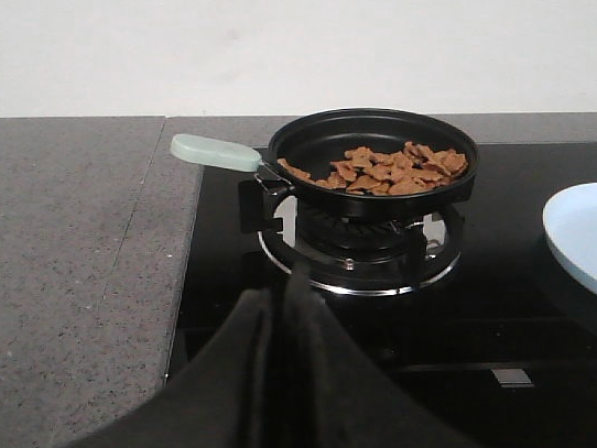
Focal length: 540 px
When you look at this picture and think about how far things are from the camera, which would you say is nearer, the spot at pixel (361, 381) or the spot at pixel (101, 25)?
spot at pixel (361, 381)
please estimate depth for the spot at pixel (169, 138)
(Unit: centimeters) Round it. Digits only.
64
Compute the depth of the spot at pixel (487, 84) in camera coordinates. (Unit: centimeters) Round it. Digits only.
70
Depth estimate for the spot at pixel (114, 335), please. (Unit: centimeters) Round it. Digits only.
38
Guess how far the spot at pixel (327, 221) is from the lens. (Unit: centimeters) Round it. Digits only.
44
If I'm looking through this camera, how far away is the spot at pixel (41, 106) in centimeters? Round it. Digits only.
68
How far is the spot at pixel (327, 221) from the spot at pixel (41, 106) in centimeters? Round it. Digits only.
45
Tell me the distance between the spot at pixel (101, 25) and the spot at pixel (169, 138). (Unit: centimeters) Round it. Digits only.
15
